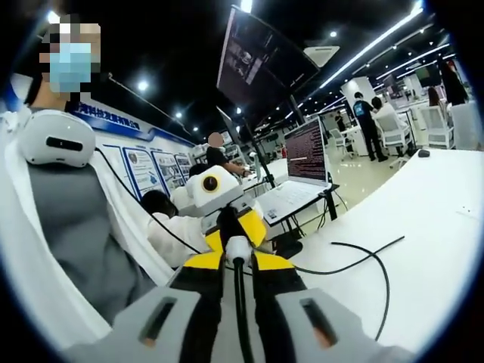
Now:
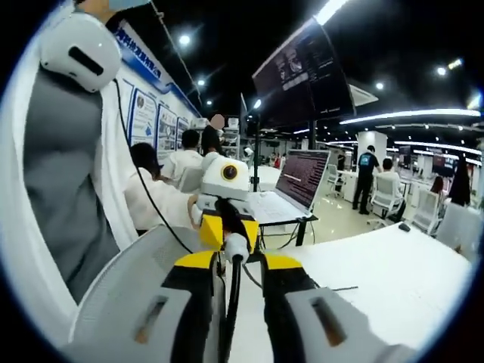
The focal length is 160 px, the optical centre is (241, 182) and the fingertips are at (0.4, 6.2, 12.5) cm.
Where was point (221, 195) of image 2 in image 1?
[220, 206]
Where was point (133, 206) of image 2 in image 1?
[161, 248]
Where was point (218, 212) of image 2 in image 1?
[218, 225]
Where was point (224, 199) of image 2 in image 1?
[225, 207]
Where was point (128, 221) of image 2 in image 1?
[161, 263]
